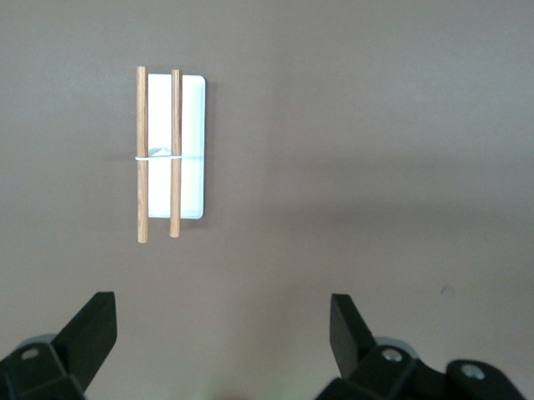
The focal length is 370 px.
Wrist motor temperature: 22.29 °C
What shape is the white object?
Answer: Rectangular with rounded corners
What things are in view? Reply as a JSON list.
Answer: ["wooden sticks", "white rectangular object", "thin white band", "black gripper fingers"]
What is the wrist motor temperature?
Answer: The wrist motor temperature is 22.29 °C.
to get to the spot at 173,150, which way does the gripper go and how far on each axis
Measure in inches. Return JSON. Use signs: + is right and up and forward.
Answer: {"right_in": -3.7, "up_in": 2.8, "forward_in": 14.3}
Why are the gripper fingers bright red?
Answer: They aren't red; they're black.
